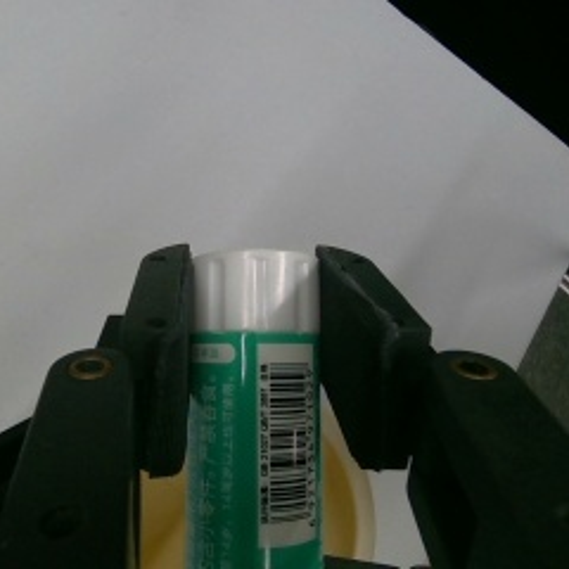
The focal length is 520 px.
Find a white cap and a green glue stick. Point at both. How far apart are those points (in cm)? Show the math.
White cap: at (254, 283), depth ≈ 8.9 cm
Green glue stick: at (254, 461), depth ≈ 8.1 cm
Gap in the image plane ≈ 2.8 cm
Depth gap = 8.9 − 8.1 = 0.8 cm
Straight-line distance = √(gap in the image plane² + depth gap²) = √(2.8² + 0.8²) = 2.9 cm
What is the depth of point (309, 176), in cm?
32.5
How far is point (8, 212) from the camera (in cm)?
27.0
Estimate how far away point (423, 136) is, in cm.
35.8
